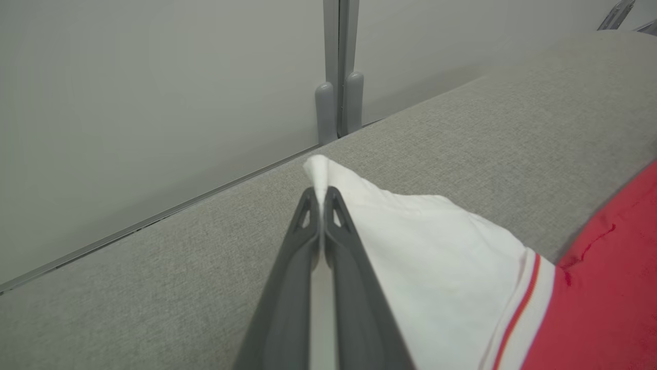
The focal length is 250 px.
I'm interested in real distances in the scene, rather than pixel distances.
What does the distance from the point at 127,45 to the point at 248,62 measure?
0.15m

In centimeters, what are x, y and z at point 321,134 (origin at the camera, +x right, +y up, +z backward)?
(-1.6, 9.7, -54.9)

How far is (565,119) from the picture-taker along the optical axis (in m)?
0.24

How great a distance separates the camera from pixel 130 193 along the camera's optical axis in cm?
45.7

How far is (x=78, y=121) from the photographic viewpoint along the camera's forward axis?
33.1 centimetres

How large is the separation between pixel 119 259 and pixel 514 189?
295mm

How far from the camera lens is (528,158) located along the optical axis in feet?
0.68

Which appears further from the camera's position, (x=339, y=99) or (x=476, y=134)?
(x=339, y=99)

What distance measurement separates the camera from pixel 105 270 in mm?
169

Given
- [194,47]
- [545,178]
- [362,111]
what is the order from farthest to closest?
[362,111] > [194,47] > [545,178]

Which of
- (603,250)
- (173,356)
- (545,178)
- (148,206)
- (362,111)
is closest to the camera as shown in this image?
(173,356)

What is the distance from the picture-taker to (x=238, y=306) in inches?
5.79

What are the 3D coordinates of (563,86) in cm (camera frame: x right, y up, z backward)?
(27.3, 10.8, -28.0)

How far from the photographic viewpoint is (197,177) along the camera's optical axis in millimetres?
494

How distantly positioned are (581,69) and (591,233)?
0.28 m

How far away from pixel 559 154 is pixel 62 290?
1.292ft

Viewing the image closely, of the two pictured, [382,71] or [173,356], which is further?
[382,71]

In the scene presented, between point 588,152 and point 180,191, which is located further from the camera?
point 180,191

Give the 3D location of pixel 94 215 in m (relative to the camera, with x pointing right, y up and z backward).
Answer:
(-0.444, -0.068, -0.458)

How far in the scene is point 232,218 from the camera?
19.0 cm

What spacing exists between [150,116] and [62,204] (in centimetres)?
24.1

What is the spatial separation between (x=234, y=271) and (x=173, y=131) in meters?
0.34

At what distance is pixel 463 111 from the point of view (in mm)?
257
